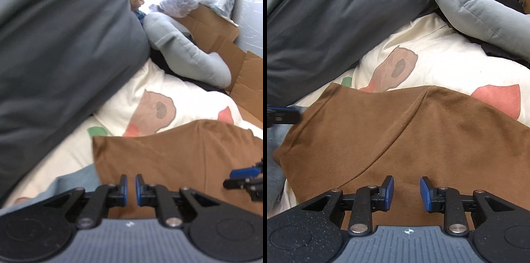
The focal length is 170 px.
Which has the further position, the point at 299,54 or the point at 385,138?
the point at 299,54

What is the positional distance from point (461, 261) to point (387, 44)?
0.315 m

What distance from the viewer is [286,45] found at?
240mm

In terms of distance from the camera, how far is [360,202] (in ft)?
0.241

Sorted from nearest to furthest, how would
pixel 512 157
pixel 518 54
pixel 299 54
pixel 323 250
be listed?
pixel 323 250
pixel 512 157
pixel 518 54
pixel 299 54

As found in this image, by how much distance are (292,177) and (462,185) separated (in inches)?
8.57

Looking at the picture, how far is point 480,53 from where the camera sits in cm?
20.7

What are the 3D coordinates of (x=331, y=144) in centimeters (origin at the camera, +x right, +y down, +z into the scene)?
(-8.8, 1.7, 20.7)

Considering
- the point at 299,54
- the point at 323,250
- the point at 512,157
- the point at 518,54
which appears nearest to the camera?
the point at 323,250

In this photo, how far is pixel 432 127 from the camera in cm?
19.2

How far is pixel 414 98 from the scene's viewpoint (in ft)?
0.675

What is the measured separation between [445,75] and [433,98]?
0.040m

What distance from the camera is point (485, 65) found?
194mm

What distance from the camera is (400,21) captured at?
26.6 centimetres

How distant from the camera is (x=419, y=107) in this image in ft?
0.665

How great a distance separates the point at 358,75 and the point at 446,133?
0.733 feet

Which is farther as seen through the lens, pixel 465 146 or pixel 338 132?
pixel 338 132

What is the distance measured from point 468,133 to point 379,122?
0.106 m

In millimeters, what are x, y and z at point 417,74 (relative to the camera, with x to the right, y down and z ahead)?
(27, -82, 230)

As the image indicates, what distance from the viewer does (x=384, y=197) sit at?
0.289 ft

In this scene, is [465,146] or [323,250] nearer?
[323,250]

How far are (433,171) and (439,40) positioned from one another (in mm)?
218

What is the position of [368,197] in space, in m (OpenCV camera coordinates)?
(-0.016, 0.033, 0.079)
